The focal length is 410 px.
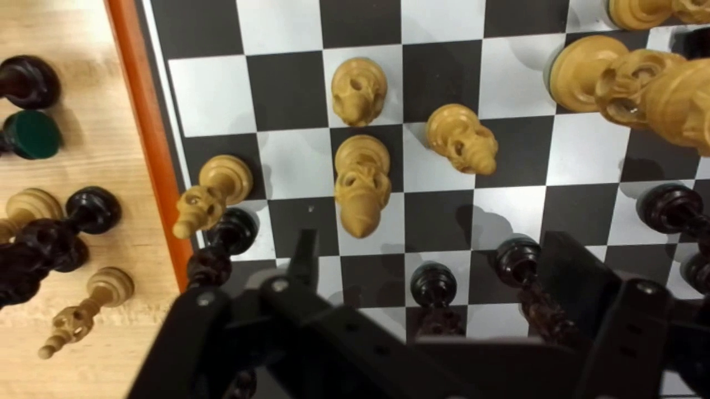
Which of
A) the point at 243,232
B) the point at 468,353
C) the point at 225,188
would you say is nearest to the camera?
the point at 468,353

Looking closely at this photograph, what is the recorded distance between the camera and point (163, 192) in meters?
0.245

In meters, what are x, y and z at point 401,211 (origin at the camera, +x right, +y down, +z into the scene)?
(0.027, 0.007, 0.236)

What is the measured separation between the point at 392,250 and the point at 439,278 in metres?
0.032

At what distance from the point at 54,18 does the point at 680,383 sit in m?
0.454

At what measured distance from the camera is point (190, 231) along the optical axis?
17.2 centimetres

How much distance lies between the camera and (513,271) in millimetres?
231

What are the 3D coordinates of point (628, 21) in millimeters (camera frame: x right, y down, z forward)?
(124, -81, 185)

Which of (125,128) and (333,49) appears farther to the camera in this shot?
(125,128)

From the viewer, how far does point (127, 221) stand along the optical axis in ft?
0.874

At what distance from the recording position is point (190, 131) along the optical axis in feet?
0.734

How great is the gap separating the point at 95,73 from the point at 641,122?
0.270m

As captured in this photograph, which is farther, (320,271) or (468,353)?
(320,271)

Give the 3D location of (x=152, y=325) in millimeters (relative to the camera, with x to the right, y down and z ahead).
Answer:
(-149, 92, 298)

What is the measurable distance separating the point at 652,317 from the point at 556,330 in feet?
0.318

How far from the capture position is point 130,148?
0.811 ft

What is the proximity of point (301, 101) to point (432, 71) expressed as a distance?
0.229 ft

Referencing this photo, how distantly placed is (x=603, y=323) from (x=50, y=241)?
9.75 inches

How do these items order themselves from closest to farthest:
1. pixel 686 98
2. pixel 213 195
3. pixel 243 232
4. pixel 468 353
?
pixel 468 353, pixel 686 98, pixel 213 195, pixel 243 232

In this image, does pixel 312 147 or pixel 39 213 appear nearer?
pixel 312 147

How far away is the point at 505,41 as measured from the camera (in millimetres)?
201

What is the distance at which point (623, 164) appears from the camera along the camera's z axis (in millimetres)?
220

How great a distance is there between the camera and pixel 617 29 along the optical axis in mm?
196
